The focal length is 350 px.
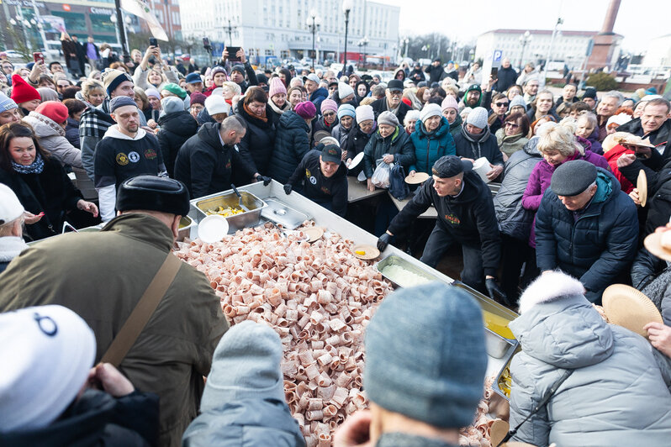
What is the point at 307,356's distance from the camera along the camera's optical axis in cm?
225

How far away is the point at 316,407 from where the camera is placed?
2.04 metres

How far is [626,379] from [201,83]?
9.19 meters

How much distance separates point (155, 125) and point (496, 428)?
6.48 m

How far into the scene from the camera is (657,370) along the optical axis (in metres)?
1.63

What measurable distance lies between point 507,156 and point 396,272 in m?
3.38

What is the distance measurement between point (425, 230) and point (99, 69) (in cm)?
1452

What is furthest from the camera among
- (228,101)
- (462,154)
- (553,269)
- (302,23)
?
(302,23)

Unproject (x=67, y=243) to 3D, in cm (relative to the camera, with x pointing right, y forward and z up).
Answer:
(-104, 136, -8)

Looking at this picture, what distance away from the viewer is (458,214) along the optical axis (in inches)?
140

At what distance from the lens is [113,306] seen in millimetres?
1301

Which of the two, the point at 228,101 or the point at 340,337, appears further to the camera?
the point at 228,101

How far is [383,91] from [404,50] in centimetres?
7344

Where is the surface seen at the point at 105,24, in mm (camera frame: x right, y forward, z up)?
(-36176, 54844, 31282)

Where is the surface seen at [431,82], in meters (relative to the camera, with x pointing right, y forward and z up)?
(3.62, 13.12, 5.30)

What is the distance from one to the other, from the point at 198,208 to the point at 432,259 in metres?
2.72

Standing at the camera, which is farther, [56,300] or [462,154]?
[462,154]

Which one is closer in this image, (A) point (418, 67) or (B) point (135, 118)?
(B) point (135, 118)

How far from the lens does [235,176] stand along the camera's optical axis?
4.80m

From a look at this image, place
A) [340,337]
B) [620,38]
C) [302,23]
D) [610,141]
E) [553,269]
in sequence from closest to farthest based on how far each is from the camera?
[340,337] < [553,269] < [610,141] < [620,38] < [302,23]

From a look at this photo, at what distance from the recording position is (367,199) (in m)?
5.30

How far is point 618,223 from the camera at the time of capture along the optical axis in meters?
2.82

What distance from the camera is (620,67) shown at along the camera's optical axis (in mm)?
48656
